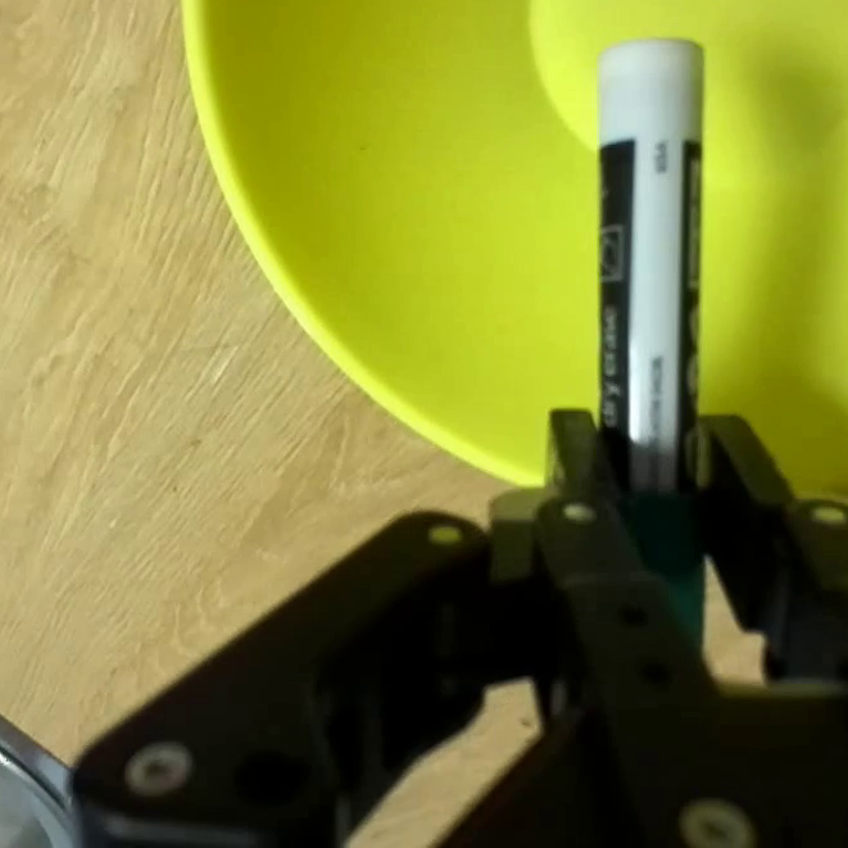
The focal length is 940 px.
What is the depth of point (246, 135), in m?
0.189
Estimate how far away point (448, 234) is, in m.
0.219
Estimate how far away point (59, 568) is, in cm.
44.5
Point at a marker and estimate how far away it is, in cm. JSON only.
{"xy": [649, 76], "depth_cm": 14.9}
